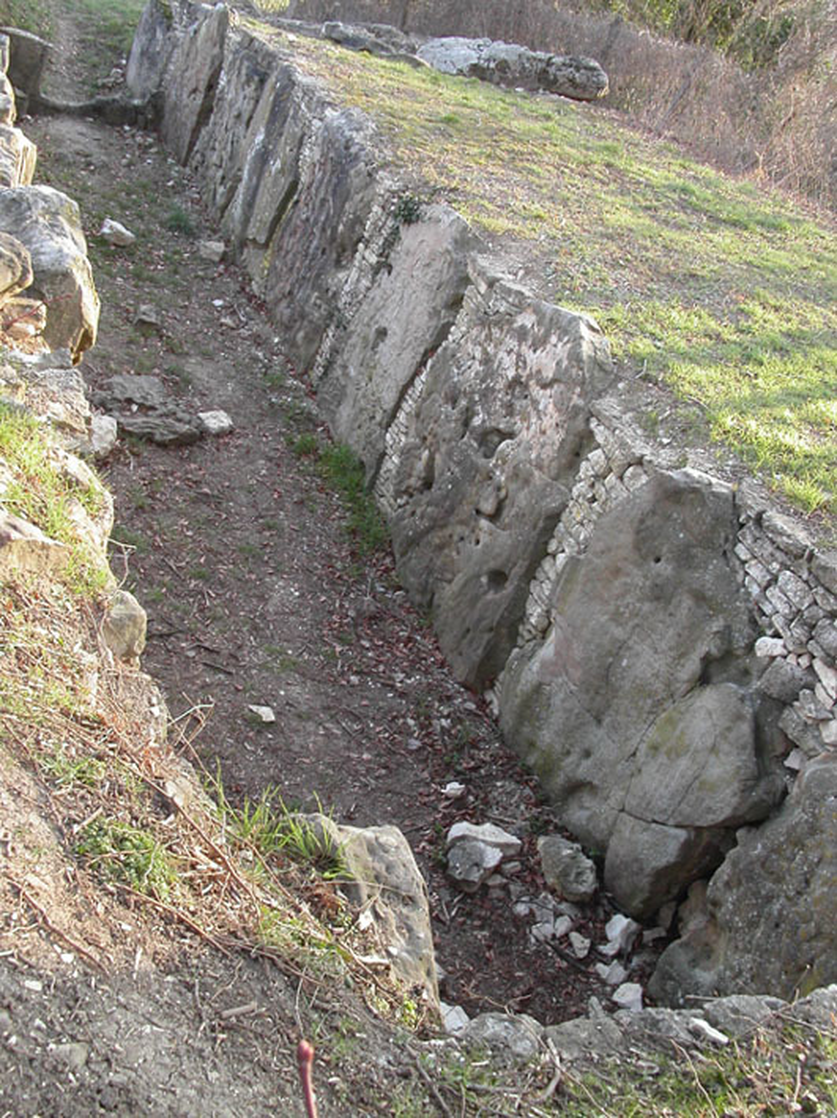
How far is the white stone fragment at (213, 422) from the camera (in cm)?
846.1
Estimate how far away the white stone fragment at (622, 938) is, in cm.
498.8
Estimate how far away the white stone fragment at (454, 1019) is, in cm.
423.8
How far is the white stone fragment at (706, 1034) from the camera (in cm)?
329.7
